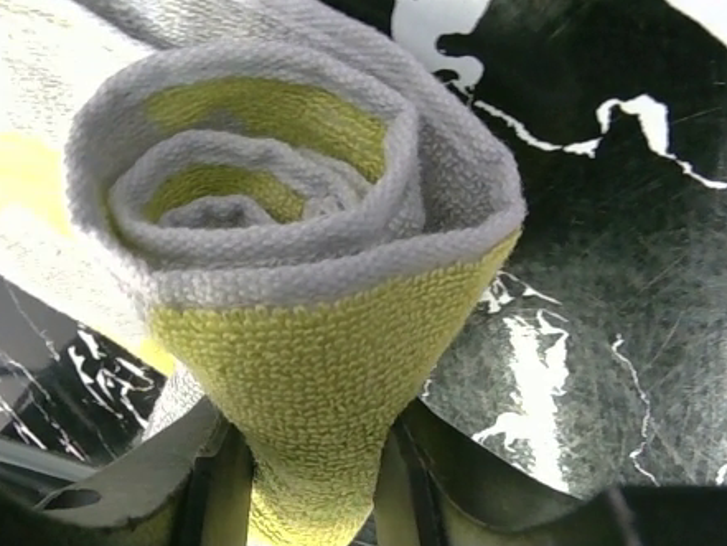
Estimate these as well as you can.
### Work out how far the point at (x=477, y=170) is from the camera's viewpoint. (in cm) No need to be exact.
It's roughly 11 centimetres from the lens.

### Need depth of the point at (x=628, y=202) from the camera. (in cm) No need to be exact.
I'd say 12 centimetres.

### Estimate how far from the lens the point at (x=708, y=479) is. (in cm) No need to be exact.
Estimated at 15 centimetres.

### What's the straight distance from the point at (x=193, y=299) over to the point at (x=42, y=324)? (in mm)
Best guess: 199 millimetres.

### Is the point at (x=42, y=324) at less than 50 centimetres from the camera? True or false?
true

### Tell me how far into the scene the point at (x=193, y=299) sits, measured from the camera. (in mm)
It's 82 millimetres away.

